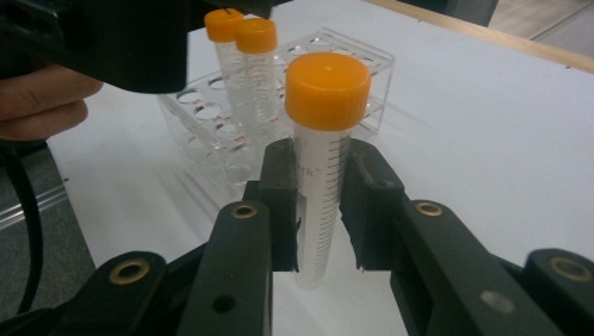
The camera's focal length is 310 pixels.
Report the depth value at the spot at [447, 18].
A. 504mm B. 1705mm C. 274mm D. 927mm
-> A
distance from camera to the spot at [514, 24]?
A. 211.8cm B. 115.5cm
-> A
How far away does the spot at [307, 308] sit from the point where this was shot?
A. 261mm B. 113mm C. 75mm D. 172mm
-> D
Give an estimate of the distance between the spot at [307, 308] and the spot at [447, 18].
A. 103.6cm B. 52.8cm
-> B
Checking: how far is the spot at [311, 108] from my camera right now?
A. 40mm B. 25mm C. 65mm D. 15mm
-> C
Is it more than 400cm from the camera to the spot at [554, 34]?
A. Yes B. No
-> B
